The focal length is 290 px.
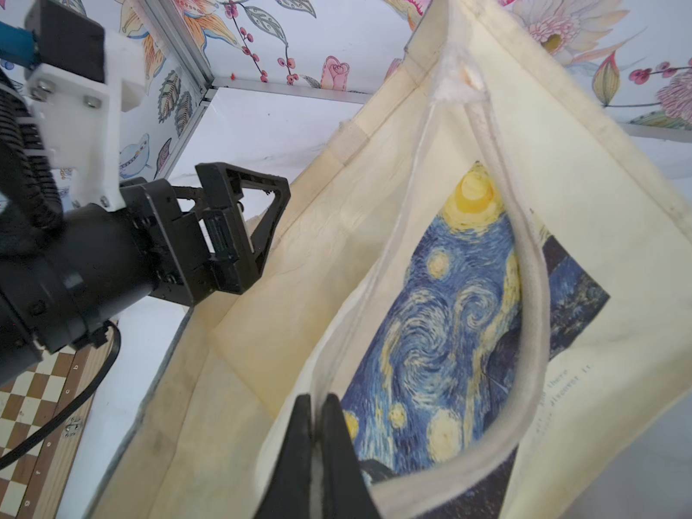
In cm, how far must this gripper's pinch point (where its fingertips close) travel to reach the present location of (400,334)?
11.3

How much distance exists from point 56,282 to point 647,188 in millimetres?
313

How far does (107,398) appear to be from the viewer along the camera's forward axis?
13.36 inches

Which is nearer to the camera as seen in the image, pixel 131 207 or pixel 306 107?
pixel 131 207

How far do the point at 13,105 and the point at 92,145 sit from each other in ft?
0.103

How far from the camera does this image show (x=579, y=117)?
0.183 meters

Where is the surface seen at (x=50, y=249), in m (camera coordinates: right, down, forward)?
(-0.128, -0.004, 0.111)

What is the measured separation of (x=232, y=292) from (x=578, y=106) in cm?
22.3

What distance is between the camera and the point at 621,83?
1.248 ft

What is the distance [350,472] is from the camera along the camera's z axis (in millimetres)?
67

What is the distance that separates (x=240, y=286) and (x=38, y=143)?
0.109m

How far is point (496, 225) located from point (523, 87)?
3.02 inches

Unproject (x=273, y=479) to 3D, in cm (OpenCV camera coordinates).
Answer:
(-1.6, 4.5, 6.4)

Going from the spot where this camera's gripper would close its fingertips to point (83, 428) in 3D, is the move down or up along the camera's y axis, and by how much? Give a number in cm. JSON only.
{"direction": "down", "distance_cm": 14.7}

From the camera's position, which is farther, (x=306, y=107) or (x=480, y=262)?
(x=306, y=107)

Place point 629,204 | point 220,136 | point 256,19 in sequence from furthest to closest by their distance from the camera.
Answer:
point 220,136 > point 256,19 > point 629,204

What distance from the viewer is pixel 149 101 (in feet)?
1.443

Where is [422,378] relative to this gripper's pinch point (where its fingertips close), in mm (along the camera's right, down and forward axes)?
(59, 25, 104)

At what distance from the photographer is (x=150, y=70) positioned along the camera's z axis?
42.7 cm

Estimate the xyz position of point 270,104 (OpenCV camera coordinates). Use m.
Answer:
(-0.130, -0.247, 0.476)

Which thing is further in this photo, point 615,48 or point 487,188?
point 615,48

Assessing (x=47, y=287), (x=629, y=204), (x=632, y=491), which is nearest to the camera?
(x=47, y=287)

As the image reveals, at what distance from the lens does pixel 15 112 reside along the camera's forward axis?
10.5cm

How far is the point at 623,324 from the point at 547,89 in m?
0.152

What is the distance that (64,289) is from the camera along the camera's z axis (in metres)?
0.112

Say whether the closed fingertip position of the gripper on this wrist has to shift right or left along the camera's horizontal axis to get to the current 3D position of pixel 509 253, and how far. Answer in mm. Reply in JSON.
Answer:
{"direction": "right", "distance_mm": 114}

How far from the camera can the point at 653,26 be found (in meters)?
0.327
